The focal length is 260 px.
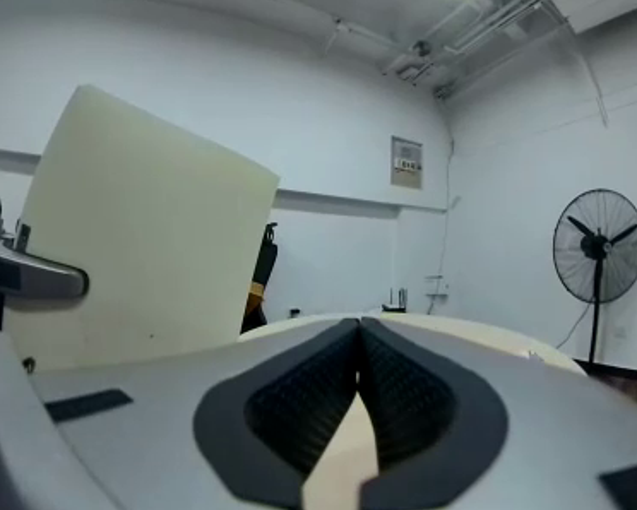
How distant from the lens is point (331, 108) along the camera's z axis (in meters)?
2.189

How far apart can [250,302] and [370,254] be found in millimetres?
1332

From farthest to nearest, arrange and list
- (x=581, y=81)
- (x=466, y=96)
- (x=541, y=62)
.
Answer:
1. (x=466, y=96)
2. (x=541, y=62)
3. (x=581, y=81)

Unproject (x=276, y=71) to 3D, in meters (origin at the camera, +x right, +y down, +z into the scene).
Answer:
(-0.439, -1.643, 1.975)

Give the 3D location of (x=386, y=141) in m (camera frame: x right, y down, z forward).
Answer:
(0.692, -1.169, 2.426)

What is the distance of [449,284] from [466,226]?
0.705 metres

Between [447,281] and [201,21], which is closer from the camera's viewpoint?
[201,21]

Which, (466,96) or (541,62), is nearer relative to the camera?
(541,62)

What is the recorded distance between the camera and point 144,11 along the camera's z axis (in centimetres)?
148.5

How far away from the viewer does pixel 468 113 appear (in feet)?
7.865

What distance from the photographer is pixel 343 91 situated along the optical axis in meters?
2.210

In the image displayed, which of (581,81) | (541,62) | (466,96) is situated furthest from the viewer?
(466,96)

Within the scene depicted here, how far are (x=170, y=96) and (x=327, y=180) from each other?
5.006 ft

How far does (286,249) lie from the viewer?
7.504 ft

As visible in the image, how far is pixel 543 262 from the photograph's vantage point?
1795 millimetres

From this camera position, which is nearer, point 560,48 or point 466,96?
point 560,48

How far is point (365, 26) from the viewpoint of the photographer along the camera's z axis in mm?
1754

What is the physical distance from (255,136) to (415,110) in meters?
1.872

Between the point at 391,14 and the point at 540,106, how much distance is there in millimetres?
1747

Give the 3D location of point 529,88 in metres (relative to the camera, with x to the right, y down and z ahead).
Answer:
(2.049, -1.532, 1.642)

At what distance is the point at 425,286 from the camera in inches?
109.18

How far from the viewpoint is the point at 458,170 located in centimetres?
261.7

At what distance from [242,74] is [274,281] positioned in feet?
6.025
